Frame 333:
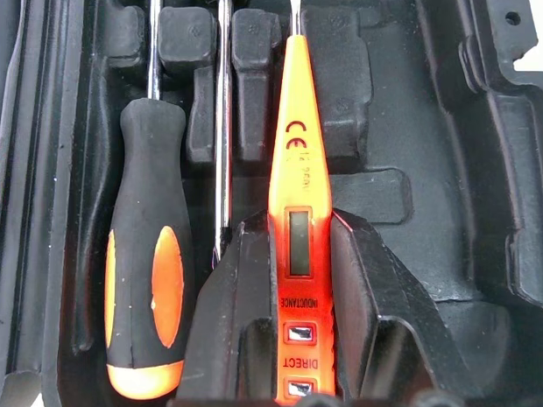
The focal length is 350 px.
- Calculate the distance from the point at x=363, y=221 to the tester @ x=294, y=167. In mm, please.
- 23 mm.
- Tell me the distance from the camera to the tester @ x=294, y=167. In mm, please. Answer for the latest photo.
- 93 mm.
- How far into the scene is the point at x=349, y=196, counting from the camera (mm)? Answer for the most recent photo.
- 113 mm.
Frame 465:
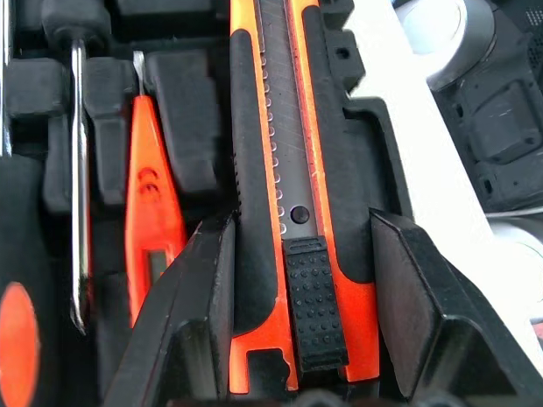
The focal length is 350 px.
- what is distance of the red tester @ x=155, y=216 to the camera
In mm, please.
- 96 mm.
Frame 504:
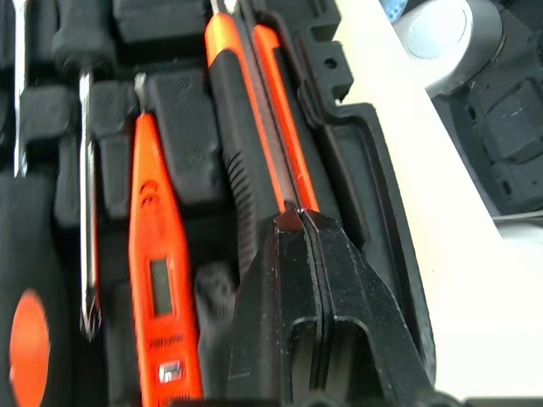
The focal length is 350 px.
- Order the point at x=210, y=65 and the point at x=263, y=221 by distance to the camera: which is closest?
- The point at x=263, y=221.
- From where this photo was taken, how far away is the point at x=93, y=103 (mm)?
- 117 mm.
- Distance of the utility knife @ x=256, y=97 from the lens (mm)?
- 119 mm.
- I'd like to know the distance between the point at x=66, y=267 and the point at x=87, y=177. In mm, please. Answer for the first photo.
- 25 mm.
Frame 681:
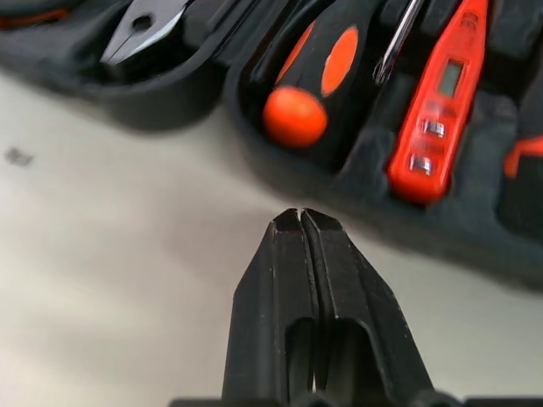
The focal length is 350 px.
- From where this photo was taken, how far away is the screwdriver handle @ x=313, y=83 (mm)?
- 107 mm.
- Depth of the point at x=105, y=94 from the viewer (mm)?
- 112 mm.
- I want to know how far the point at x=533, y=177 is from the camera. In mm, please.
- 99 mm.
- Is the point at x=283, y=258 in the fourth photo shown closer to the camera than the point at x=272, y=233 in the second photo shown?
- Yes.
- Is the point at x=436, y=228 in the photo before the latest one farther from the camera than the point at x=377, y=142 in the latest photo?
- Yes.
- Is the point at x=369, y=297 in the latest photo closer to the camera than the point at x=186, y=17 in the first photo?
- Yes.
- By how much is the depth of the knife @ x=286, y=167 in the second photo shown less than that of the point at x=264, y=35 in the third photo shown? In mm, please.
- 31 mm.
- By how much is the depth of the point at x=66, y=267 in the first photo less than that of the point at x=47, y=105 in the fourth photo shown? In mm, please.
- 46 mm.
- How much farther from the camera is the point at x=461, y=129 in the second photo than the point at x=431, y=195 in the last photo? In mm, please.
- 240 mm.
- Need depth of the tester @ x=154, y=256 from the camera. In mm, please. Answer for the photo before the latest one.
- 103 mm.
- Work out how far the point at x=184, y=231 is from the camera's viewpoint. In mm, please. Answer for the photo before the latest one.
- 110 mm.
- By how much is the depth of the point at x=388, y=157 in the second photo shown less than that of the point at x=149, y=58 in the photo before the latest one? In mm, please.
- 35 mm.
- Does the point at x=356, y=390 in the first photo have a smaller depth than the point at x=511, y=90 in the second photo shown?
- Yes.
